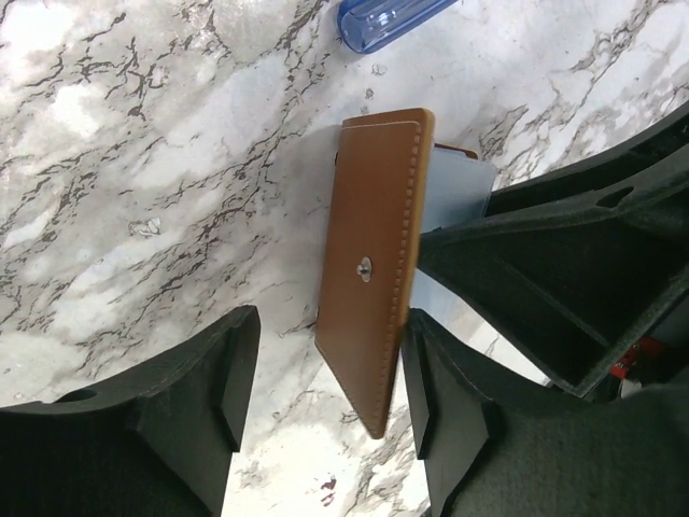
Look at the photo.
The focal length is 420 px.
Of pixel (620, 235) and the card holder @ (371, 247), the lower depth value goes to pixel (620, 235).
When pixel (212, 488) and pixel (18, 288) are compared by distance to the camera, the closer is pixel (212, 488).
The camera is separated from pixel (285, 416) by 22.2 cm.
